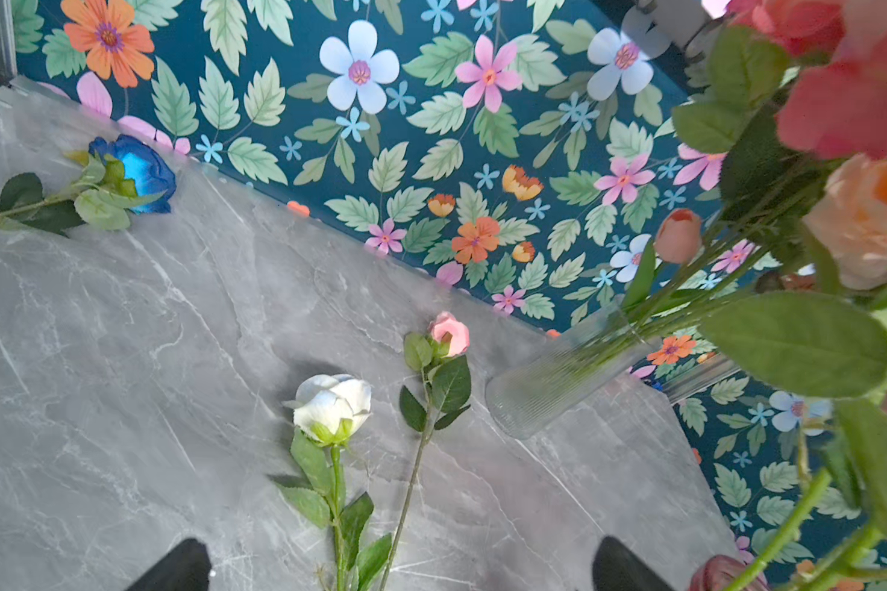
Would a gripper moving from the white rose seen at (332, 400) to the blue rose seen at (147, 169) need to go rightward in the frame?
(A) yes
(B) no
=> (B)
To swap the blue rose seen at (147, 169) and the white rose seen at (332, 400), which way should someone at the camera slide the blue rose seen at (147, 169), left or right?
(A) left
(B) right
=> (B)
Suppose you tipped the photo onto its side so its top edge faced right. Which of the white rose seen at (332, 400) or the blue rose seen at (147, 169) would sit nearer the left edge?
(A) the blue rose
(B) the white rose
=> (B)
